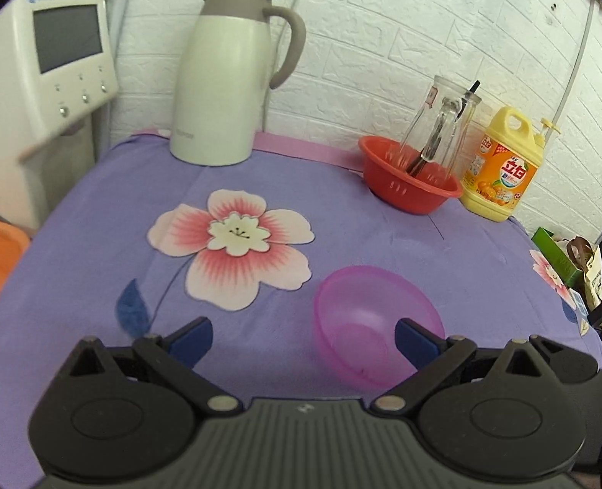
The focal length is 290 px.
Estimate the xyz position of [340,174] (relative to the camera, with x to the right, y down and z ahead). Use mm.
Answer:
(64, -113, 447)

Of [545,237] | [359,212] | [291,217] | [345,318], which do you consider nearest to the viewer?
[345,318]

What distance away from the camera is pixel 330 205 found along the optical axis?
36.1 cm

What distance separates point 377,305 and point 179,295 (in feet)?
0.520

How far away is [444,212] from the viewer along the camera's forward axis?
1.495 ft

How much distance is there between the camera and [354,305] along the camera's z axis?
22.3 cm

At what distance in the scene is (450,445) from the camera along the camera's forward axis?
40 millimetres

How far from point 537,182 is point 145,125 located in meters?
0.952

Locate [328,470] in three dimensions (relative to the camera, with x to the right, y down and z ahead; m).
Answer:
(0.005, 0.041, 0.039)

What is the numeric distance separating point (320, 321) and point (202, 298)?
9.6cm

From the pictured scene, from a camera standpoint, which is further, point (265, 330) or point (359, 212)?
point (359, 212)

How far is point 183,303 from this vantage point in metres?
0.199

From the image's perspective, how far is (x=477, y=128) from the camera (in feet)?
1.587

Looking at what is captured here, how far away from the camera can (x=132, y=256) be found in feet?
0.709

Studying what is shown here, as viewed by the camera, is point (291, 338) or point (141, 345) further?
point (291, 338)

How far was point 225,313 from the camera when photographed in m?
0.204

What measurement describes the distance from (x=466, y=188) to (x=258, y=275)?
0.465 meters

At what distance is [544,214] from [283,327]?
91.6cm

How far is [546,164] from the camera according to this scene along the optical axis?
537mm

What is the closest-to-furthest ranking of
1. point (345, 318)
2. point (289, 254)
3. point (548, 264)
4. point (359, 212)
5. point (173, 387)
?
point (173, 387)
point (345, 318)
point (289, 254)
point (359, 212)
point (548, 264)

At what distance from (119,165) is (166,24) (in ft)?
0.836

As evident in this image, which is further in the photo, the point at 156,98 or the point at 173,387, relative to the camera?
the point at 156,98

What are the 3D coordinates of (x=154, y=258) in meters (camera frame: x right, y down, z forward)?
(-0.126, 0.011, 0.223)
